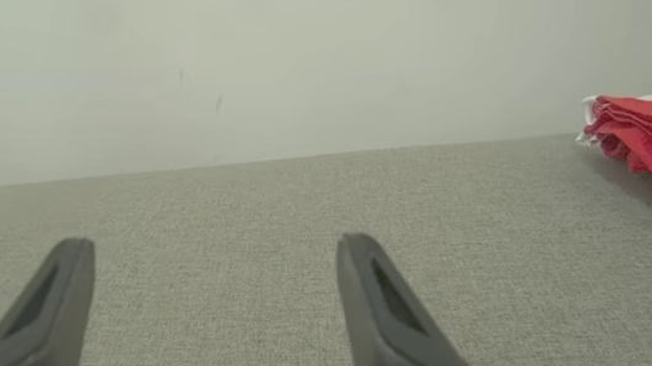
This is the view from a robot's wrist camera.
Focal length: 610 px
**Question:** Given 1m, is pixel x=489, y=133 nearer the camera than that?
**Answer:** yes

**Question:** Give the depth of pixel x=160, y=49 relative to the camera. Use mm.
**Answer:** 601mm or so.

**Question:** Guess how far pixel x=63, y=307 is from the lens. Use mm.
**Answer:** I'd say 88mm.

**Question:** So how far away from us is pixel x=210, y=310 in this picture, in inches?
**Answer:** Depth: 11.6in.

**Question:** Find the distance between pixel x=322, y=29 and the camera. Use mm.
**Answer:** Estimated at 593mm.

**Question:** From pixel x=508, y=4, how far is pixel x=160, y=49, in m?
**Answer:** Just about 0.325m.

